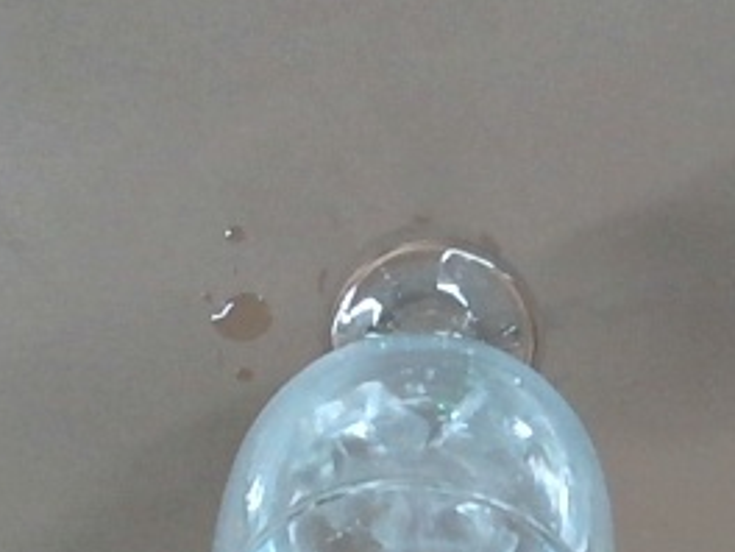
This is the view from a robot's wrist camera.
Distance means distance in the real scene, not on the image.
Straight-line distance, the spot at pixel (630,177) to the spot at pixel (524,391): 0.10 metres.
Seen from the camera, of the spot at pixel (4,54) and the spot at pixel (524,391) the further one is the spot at pixel (4,54).
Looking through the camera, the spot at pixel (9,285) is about 0.37 metres away.
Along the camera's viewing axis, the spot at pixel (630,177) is 0.34 metres out.
